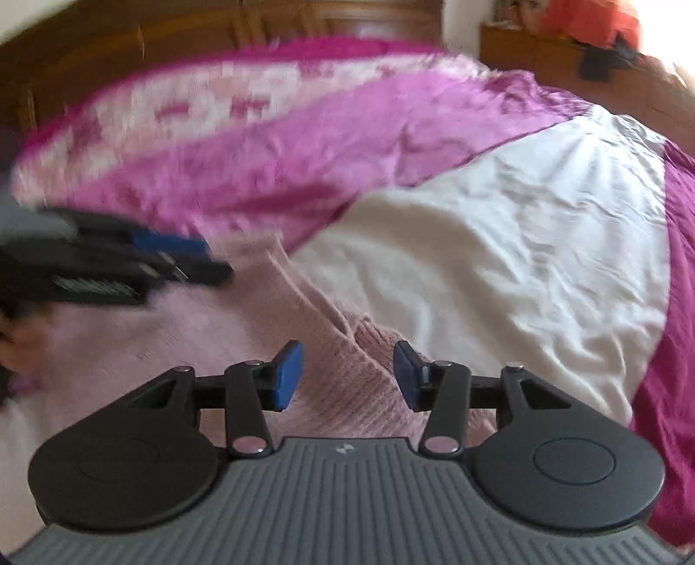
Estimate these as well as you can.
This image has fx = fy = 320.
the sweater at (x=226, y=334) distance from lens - 214 mm
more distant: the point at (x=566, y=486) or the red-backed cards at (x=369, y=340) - not in the image
